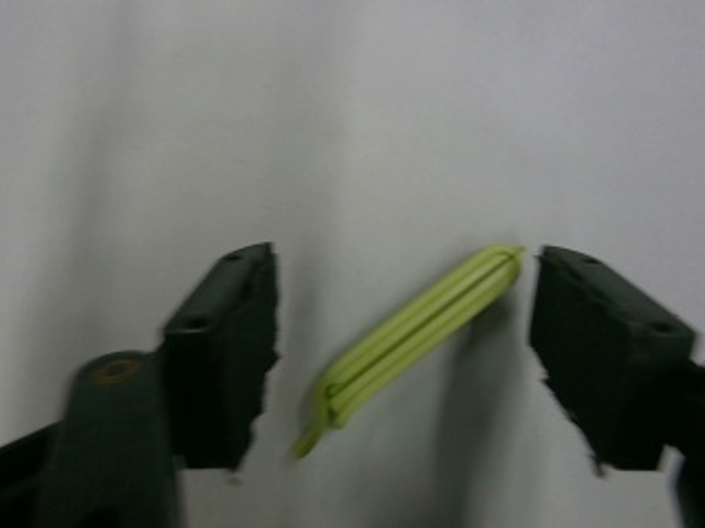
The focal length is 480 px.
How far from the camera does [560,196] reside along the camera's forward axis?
118 millimetres

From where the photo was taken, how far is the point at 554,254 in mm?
89

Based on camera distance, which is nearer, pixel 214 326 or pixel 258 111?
pixel 214 326

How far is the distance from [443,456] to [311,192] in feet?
0.237

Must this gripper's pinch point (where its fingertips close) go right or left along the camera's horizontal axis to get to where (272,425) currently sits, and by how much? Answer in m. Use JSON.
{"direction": "left", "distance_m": 0.031}

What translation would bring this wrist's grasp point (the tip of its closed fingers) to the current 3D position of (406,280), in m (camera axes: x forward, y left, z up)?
(0.004, -0.002, 0.004)

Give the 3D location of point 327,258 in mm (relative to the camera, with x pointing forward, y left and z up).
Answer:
(119, 6, 1)

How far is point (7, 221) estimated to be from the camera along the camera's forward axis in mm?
123

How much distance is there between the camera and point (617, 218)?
117 millimetres

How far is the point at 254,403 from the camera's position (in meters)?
0.082

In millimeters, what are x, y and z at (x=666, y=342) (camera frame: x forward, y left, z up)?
(63, -43, -11)

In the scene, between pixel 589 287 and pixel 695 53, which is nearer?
pixel 589 287

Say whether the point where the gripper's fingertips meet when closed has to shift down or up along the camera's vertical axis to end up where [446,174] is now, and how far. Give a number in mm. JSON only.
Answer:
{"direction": "up", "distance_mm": 30}

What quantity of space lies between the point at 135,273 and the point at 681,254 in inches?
5.33

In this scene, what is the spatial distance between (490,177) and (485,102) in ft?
0.064

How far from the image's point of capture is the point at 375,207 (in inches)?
4.70

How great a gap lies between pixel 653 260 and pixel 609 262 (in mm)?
11

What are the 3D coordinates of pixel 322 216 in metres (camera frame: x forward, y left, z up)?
(0.120, 0.007, 0.012)

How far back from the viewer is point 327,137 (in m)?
0.121

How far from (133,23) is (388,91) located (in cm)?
7.0

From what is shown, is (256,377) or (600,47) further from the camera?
(600,47)

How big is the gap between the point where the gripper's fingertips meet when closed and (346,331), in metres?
0.016

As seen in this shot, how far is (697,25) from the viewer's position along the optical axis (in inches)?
4.71

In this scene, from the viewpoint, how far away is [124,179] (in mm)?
122
